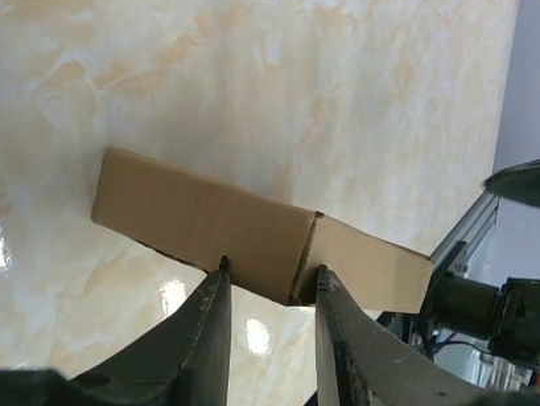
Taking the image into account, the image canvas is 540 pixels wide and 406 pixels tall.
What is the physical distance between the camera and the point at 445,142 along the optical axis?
51.7 cm

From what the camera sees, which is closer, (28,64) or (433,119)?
(28,64)

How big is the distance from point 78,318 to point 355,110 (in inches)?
8.59

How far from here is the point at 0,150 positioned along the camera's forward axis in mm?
145

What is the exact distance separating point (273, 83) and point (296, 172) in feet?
0.18

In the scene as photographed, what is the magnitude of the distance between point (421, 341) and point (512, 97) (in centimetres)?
41.9

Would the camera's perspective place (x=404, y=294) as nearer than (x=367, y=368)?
No

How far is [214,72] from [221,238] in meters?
0.09

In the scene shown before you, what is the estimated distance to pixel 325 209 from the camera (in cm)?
32.5

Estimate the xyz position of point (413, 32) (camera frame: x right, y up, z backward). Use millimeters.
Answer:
(107, 127, -386)

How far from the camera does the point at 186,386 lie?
71 mm

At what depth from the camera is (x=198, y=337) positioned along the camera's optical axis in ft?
0.31

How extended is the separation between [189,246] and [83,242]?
0.05 metres

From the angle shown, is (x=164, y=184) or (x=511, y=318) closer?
(x=164, y=184)

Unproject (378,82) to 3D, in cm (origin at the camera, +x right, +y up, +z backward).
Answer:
(7.3, 8.1, -35.2)

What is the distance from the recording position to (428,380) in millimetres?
73

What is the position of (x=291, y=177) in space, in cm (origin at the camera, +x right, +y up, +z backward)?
(1.1, 1.3, -28.2)

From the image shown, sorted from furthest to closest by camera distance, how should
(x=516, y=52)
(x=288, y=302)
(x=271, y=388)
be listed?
(x=516, y=52) → (x=271, y=388) → (x=288, y=302)

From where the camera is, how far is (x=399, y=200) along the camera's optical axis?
438 mm

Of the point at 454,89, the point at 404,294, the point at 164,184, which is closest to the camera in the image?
the point at 164,184

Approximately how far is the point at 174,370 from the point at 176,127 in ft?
0.45

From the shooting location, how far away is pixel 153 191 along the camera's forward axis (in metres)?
0.16

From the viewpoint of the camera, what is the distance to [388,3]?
0.34m
